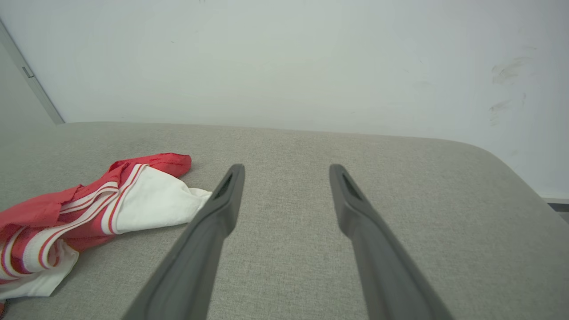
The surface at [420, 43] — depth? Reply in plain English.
The distance from the camera to the surface at [420, 43] is 18.9 inches.
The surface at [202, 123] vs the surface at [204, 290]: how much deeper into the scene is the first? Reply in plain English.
The surface at [202, 123] is more remote from the camera than the surface at [204, 290] by 24.5 inches.
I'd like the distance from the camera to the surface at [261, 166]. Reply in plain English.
In camera coordinates, the surface at [261, 166] has a depth of 13.8 inches.
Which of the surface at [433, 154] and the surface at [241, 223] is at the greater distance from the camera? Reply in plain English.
Depth comparison of the surface at [433, 154] and the surface at [241, 223]: the farther is the surface at [433, 154].
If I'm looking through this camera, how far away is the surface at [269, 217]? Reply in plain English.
From the lens, the surface at [269, 217] is about 10.6 inches away.
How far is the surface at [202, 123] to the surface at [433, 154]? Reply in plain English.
Going straight from the surface at [202, 123] to the surface at [433, 154] covers 24.1 inches.
